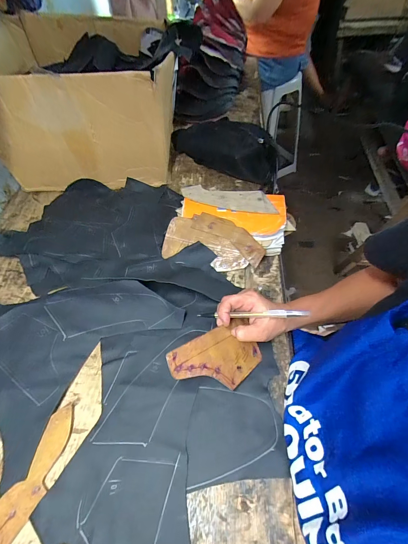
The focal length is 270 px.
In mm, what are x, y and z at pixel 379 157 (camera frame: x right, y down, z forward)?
(965, -627, 1477)

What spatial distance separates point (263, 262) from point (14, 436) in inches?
17.79

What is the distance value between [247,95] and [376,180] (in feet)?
3.762

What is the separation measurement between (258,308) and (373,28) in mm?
2527

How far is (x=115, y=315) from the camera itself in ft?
1.447

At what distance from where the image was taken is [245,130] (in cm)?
61.4

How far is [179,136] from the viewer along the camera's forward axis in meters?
0.698

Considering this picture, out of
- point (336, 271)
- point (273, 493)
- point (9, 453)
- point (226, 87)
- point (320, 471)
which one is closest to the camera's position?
point (320, 471)

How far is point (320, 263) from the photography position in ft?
4.719

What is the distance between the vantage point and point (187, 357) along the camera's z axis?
34.5 cm

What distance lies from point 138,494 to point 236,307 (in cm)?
25.0

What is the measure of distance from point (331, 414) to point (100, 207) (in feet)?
1.841

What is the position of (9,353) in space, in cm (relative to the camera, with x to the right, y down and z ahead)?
(-29.2, 12.3, 40.4)

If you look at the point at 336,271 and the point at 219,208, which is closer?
the point at 219,208

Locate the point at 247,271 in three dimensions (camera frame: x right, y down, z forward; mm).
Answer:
(80, 0, 495)

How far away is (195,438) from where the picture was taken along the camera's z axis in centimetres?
34.6

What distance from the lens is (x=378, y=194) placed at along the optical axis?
5.359 feet

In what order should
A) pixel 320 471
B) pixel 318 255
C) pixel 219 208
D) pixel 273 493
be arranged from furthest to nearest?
pixel 318 255 > pixel 219 208 > pixel 273 493 > pixel 320 471

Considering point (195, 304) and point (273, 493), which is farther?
point (195, 304)

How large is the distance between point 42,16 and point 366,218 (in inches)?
66.98

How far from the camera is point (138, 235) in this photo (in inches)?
21.76

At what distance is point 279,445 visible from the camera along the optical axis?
0.334m

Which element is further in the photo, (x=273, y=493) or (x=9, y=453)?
(x=9, y=453)
